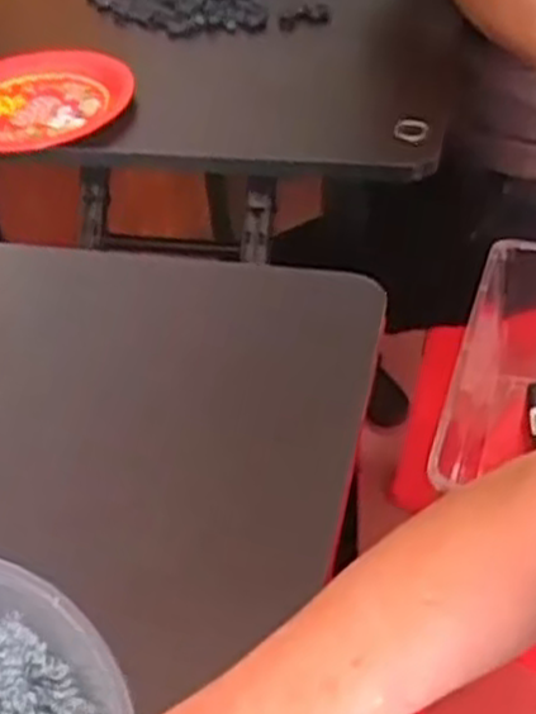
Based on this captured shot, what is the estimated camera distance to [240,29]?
91.2cm

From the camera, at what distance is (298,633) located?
33.3 cm

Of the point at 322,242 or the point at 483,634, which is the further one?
the point at 322,242

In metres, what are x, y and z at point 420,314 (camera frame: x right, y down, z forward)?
(0.180, -0.050, 1.138)

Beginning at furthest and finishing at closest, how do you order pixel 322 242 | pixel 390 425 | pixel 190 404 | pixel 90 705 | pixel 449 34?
1. pixel 390 425
2. pixel 322 242
3. pixel 449 34
4. pixel 190 404
5. pixel 90 705

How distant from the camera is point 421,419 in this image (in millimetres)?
1254

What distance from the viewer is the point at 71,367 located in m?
0.686

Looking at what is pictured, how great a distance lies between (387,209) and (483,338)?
16.6 cm

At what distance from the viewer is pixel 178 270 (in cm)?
65.0

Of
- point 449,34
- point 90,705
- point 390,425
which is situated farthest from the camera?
point 390,425

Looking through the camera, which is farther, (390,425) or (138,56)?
(390,425)

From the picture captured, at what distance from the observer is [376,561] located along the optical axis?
1.180 feet

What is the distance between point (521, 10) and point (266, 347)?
36.4 centimetres

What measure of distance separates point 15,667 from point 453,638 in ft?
0.622

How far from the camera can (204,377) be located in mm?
677

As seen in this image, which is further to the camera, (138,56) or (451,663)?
(138,56)

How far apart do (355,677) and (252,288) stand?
1.169 feet

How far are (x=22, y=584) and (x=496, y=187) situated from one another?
68.2 centimetres

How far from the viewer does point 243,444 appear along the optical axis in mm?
696

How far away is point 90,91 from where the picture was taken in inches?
33.00

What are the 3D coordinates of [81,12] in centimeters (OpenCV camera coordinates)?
(-18.8, -34.9, 94.9)

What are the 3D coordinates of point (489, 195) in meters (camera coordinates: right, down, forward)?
(0.219, -0.160, 0.951)

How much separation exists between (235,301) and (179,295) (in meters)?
0.040
